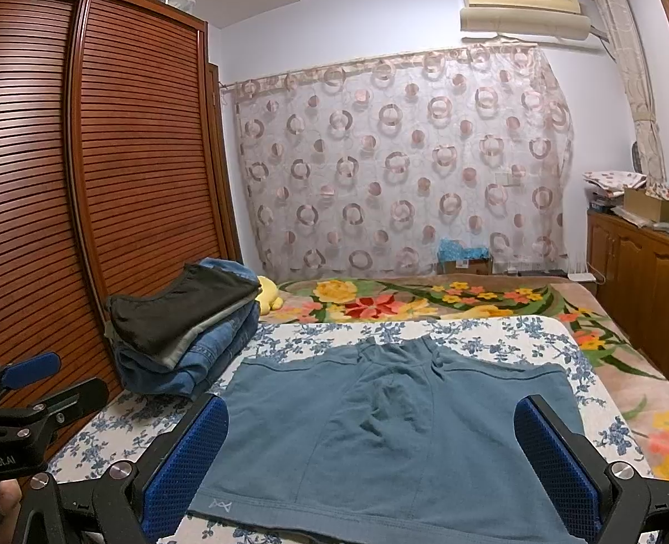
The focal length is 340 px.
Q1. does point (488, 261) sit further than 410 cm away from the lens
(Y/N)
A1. N

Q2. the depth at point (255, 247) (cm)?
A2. Estimated at 250.0 cm.

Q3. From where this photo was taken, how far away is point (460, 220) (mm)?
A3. I'd say 2047 mm.

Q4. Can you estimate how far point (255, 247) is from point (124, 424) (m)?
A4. About 2.227 m apart.

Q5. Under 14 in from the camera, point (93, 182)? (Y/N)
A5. N

